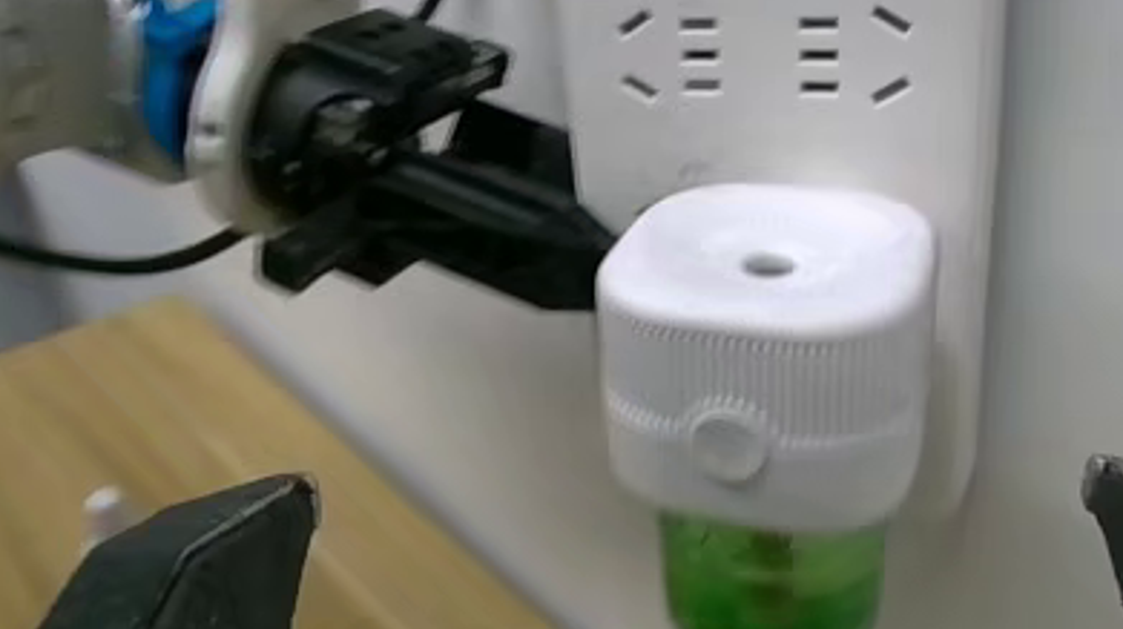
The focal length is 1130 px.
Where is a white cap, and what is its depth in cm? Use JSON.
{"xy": [765, 314], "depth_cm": 19.6}
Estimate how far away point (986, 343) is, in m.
0.254
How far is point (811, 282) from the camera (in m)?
0.204
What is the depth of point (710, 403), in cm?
20.4
